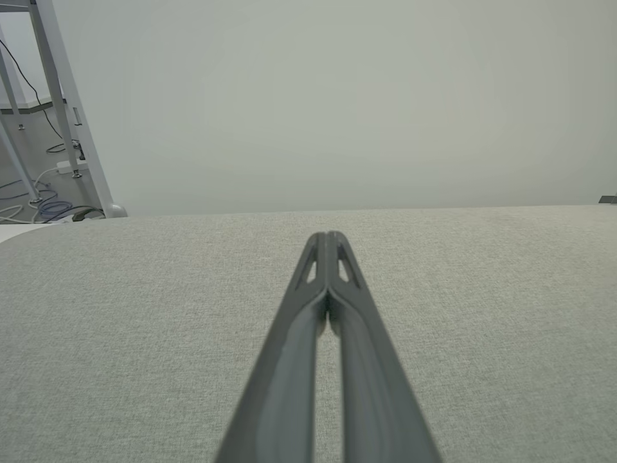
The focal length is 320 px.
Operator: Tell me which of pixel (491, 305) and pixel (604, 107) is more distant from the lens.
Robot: pixel (604, 107)
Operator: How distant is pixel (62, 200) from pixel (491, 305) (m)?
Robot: approx. 1.535 m
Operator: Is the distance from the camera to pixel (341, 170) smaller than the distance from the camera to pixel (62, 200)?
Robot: yes
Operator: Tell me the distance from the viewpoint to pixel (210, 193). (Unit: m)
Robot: approx. 0.704 m
